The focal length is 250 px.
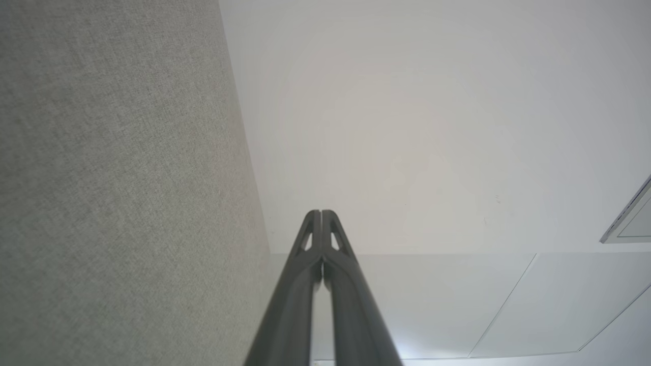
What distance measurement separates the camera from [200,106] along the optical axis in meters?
0.247

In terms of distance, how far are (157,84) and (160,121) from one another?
0.028 meters

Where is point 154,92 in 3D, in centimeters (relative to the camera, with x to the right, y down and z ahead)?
(-12.7, -6.2, 18.3)

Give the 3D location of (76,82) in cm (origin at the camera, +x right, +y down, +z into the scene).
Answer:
(-13.1, -4.9, 12.4)

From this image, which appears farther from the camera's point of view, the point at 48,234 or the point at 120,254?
the point at 120,254

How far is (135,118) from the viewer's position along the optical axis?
0.164 metres

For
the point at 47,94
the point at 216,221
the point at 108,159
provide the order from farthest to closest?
the point at 216,221, the point at 108,159, the point at 47,94

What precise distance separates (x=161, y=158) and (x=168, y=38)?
99 millimetres

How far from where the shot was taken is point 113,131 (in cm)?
14.8

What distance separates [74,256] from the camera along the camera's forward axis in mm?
125

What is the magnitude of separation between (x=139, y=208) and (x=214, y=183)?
10.8cm

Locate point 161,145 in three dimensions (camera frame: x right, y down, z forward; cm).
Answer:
(-12.5, -2.3, 19.0)

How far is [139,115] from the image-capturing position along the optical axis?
167 mm

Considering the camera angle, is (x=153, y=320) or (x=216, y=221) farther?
(x=216, y=221)

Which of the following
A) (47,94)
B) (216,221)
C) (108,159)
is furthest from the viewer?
(216,221)

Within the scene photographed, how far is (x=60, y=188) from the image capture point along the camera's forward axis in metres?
0.118

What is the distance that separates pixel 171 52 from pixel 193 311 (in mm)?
232

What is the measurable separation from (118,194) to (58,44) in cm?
8.5

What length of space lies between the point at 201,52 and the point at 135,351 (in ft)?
0.873

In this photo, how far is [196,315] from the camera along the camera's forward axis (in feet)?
0.775

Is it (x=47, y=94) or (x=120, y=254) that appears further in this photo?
(x=120, y=254)

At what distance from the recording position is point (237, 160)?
0.345m

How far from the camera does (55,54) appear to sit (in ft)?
0.372
